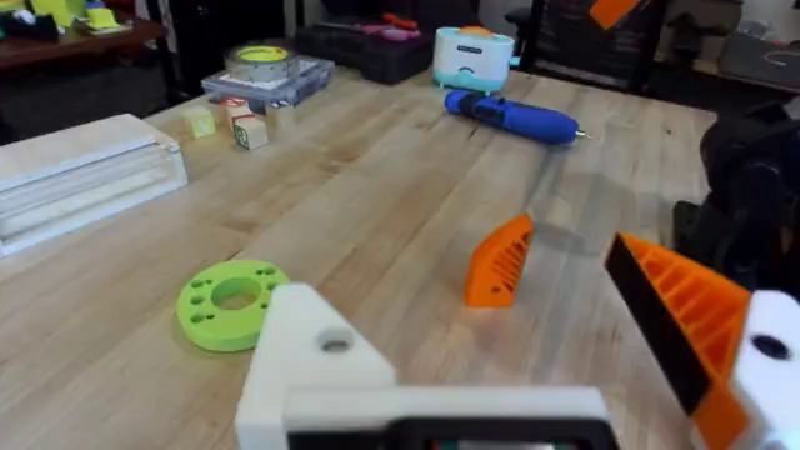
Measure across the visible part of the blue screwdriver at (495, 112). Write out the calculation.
Actual size ≈ 22.6 cm
Edge pixels: (445, 100), (588, 136)
Apparent size = √((588 − 445)² + (136 − 100)²) = 147 px
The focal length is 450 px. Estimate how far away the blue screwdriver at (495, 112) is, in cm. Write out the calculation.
Depth = focal length × actual size / apparent size = 450 × 22.6 / 147 = 69.2 cm
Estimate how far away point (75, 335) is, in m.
0.34
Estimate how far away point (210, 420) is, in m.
0.30
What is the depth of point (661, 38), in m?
1.66
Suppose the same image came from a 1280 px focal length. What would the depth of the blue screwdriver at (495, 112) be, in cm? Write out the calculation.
Depth = focal length × actual size / apparent size = 1280 × 22.6 / 147 = 196.8 cm
